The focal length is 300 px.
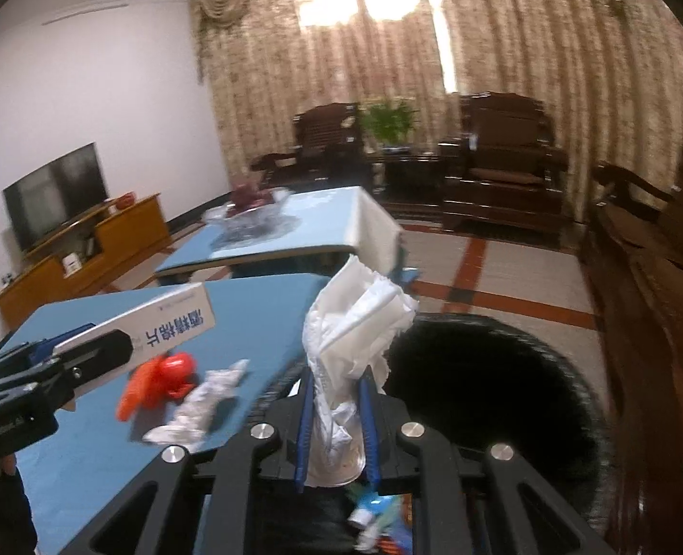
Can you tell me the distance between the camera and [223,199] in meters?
3.793

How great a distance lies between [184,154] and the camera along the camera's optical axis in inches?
123.18

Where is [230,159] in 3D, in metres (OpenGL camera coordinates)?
(-1.514, 1.646, -3.634)

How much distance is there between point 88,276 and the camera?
6.536ft

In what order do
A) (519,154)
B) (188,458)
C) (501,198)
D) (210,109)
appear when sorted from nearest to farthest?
(188,458) < (501,198) < (519,154) < (210,109)

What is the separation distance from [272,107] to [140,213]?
1862 millimetres

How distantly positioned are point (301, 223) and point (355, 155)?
1.901 metres

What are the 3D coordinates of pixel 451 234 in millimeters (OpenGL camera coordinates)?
(716, 286, -1814)

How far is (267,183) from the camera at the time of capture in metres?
2.525

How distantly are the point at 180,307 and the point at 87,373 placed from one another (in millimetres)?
68

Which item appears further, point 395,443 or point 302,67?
point 302,67

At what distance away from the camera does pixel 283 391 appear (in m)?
0.265

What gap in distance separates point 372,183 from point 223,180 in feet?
7.951

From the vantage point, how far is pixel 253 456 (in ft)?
0.206

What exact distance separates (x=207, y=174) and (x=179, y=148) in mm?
569

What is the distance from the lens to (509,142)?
1.794 metres

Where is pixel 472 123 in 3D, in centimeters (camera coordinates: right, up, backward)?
(102.8, 122.5, -192.7)

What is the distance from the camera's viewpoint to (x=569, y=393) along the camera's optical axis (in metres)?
0.200

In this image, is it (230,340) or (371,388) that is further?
(230,340)

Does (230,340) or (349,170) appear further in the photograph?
(349,170)

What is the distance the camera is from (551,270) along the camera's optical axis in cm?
128.0

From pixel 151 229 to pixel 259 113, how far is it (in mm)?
1815

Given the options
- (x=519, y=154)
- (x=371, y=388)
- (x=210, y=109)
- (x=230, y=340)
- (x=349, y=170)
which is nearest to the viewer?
(x=371, y=388)
